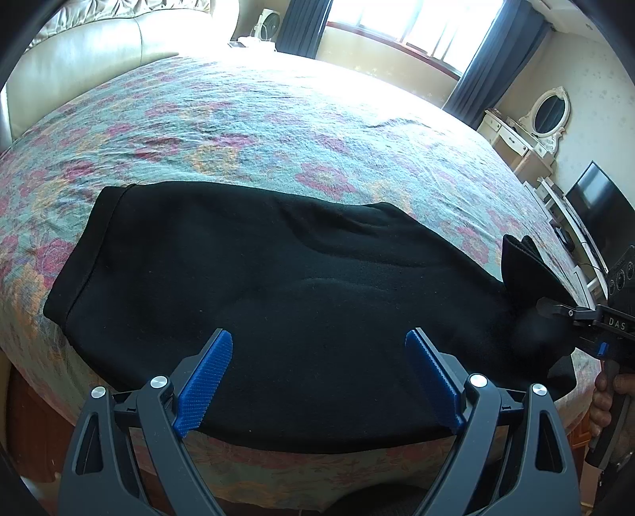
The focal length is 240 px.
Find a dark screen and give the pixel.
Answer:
(599, 202)

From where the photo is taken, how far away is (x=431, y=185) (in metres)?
0.41

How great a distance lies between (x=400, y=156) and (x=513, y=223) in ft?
1.24

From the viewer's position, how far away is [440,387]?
0.237ft

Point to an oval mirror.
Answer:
[547,115]

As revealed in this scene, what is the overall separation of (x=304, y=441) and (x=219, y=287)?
0.434 ft

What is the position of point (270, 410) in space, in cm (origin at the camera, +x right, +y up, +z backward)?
(-3.2, -9.8, -14.2)

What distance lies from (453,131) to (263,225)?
112.0 centimetres

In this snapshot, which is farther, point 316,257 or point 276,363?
point 316,257

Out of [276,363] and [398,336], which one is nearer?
[276,363]

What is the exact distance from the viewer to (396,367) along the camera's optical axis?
0.617ft

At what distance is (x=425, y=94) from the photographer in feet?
7.94

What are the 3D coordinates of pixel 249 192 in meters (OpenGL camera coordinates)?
(-0.067, 0.071, -0.225)

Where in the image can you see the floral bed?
[277, 131]

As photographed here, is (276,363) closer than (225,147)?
Yes

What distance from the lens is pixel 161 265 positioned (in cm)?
17.3

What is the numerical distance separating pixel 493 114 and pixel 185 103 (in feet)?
11.15

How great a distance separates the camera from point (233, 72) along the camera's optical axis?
57.9cm

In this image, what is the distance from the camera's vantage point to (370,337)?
19.6cm

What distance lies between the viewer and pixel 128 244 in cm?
16.9
